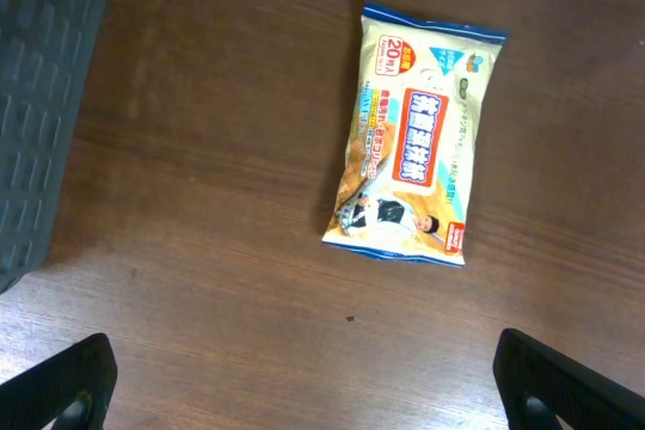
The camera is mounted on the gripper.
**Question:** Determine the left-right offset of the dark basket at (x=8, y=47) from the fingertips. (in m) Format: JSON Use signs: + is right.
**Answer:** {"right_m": -0.190}

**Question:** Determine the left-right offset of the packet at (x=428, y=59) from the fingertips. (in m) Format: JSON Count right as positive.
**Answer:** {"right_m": 0.109}

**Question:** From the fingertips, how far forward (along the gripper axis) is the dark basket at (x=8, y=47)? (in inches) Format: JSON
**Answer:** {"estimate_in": 7.7}

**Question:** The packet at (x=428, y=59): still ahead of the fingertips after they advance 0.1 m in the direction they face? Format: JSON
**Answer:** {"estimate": true}

